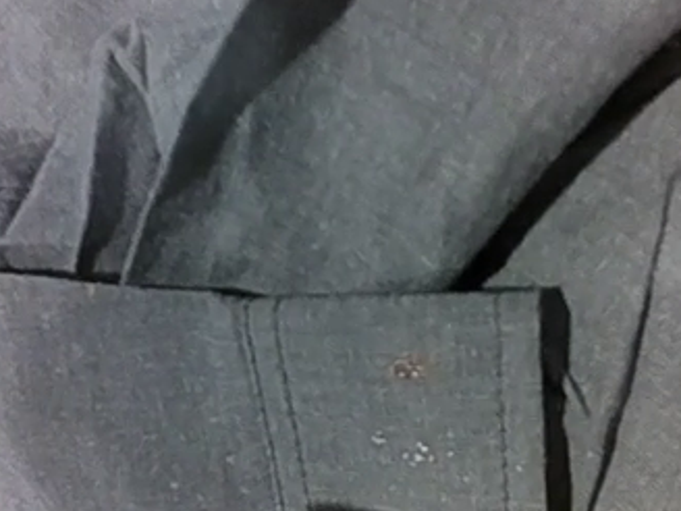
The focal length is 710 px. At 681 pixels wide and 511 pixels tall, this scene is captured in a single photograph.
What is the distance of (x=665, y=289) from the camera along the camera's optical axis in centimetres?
10.7

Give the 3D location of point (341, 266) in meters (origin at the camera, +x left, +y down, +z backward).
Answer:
(0.000, 0.002, -0.119)

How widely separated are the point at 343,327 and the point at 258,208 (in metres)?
0.026

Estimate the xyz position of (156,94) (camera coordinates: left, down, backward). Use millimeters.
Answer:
(43, -38, -160)

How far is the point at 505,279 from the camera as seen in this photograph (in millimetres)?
120

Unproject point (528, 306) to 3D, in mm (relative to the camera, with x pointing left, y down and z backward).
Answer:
(-29, 8, -106)

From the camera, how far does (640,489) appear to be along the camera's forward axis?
11.1cm

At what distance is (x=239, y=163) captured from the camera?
12.3cm

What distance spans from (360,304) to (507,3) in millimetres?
53

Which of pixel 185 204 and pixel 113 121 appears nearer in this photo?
pixel 185 204

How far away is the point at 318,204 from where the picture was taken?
0.117m

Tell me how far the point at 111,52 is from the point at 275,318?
0.294 feet

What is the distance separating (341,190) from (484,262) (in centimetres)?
2.8

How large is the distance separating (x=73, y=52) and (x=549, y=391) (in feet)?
0.474

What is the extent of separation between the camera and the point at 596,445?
11.3cm

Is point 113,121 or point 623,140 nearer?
point 623,140

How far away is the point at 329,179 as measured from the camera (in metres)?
0.114

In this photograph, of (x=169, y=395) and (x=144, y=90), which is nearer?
(x=169, y=395)

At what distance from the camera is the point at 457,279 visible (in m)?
0.114

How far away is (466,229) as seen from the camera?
10.7 cm

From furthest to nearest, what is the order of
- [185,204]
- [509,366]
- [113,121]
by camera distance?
[113,121] → [185,204] → [509,366]

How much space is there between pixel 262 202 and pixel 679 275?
0.236 feet

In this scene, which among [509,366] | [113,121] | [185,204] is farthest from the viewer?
[113,121]
